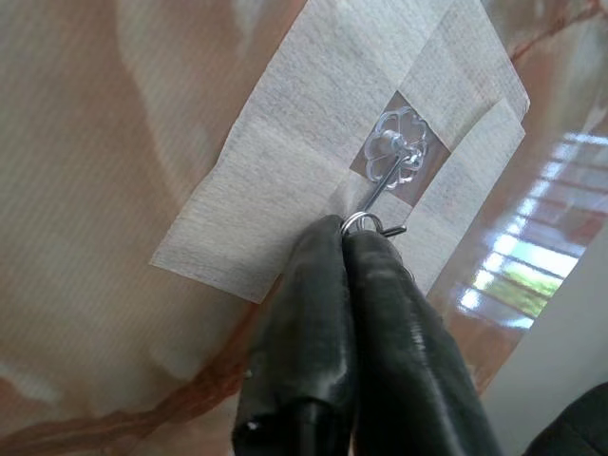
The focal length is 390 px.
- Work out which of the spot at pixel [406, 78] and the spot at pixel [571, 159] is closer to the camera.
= spot at pixel [406, 78]
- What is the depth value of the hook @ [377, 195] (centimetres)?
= 11.3
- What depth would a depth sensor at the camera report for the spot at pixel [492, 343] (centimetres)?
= 21.0
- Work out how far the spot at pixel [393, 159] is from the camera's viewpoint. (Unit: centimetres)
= 11.0
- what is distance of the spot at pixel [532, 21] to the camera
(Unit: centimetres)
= 11.8
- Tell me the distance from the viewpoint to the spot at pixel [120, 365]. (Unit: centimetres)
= 9.2
